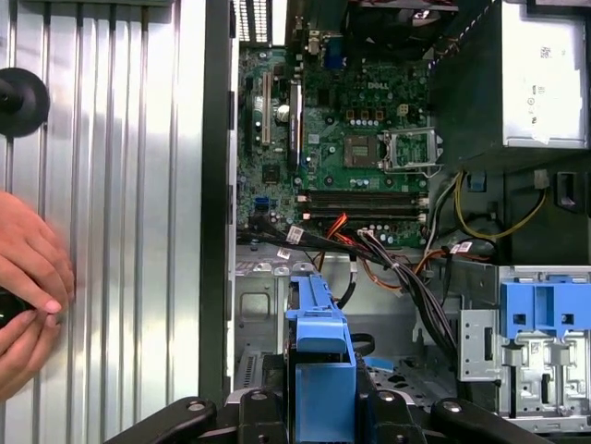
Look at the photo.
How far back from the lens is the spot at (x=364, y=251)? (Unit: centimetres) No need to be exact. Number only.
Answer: 40
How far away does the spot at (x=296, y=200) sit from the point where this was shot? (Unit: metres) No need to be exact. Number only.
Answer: 0.44
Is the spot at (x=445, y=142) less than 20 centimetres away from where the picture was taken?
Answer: No
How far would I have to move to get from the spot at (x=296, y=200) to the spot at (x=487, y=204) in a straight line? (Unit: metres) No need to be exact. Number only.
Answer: 0.25
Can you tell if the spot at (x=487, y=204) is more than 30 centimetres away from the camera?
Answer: Yes
